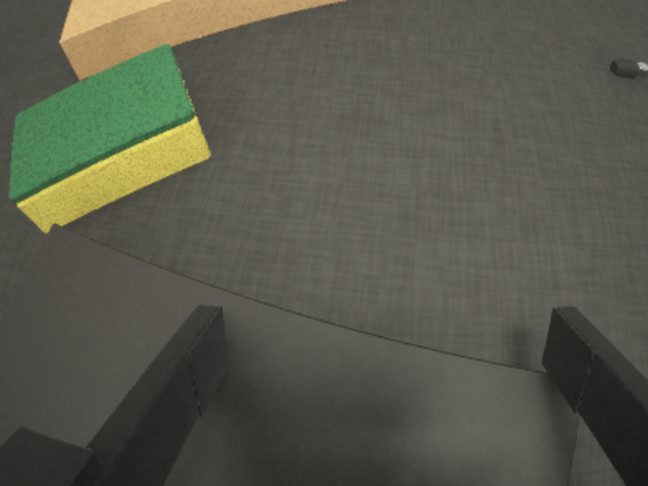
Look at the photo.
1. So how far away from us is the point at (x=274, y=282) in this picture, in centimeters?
Roughly 18.1 cm
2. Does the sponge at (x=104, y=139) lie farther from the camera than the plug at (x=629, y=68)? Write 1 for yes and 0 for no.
0
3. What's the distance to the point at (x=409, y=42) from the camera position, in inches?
Roughly 9.9 in
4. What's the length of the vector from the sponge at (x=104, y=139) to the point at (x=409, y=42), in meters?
Roughly 0.194 m
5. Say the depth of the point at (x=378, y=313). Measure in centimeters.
Roughly 17.1 cm
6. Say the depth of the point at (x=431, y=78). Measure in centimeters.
Roughly 23.5 cm
